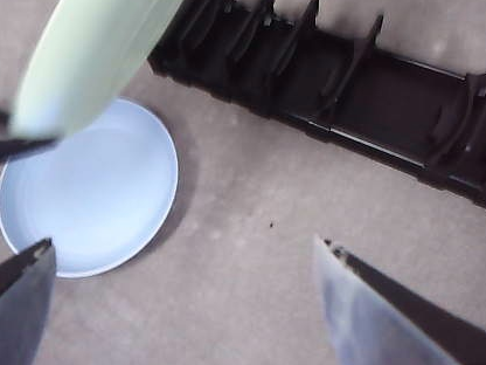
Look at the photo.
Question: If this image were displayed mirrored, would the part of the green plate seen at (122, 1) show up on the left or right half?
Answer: Right.

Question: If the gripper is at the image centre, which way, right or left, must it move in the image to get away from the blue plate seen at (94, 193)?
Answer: Right.

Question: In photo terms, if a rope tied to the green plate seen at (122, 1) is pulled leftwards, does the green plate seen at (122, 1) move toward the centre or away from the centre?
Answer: Away from the centre.

